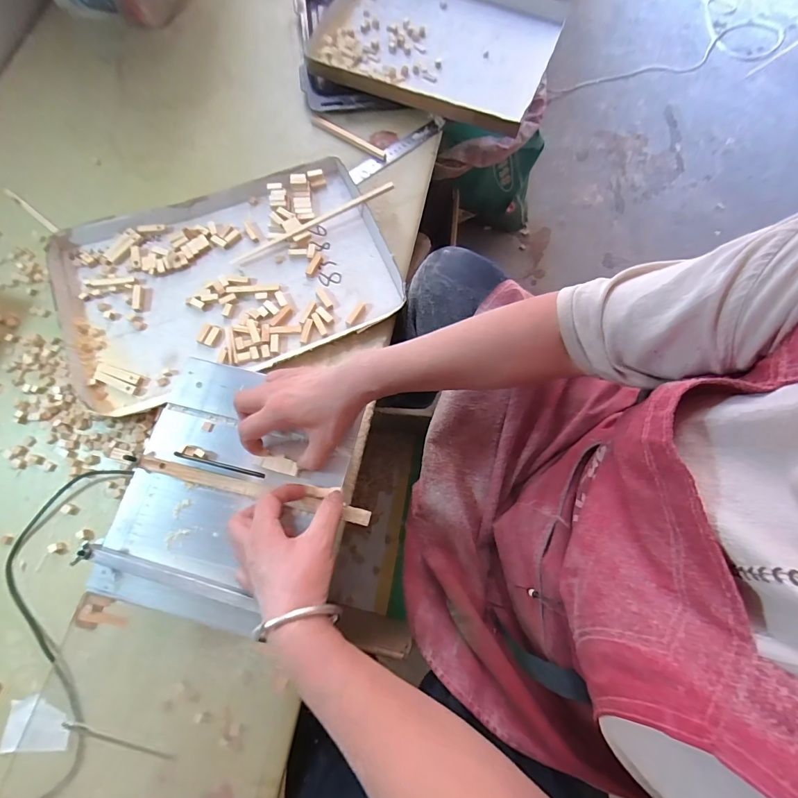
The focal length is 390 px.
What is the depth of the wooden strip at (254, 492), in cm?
41.8
